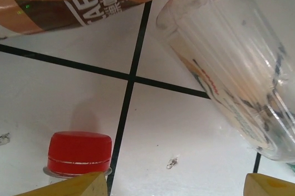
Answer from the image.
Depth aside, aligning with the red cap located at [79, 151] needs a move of 4.5 centimeters to the left and 0.6 centimeters up.
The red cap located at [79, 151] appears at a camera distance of 10.3 centimeters.
